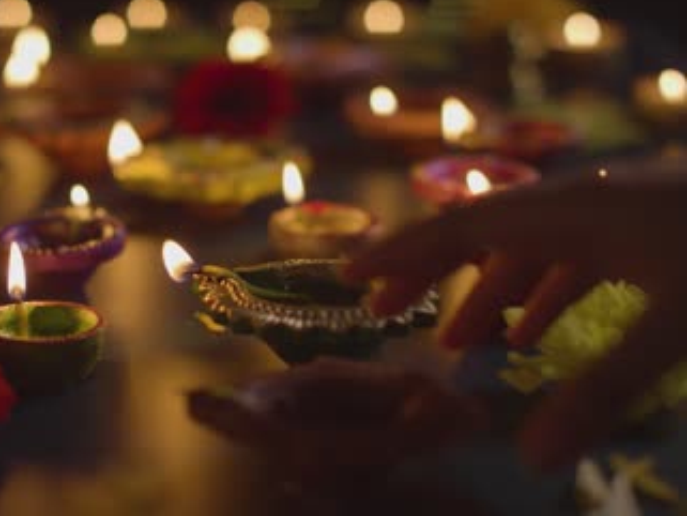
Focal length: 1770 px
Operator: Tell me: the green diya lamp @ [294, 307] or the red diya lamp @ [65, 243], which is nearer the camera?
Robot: the green diya lamp
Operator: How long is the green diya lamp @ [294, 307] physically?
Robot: 3.7 inches
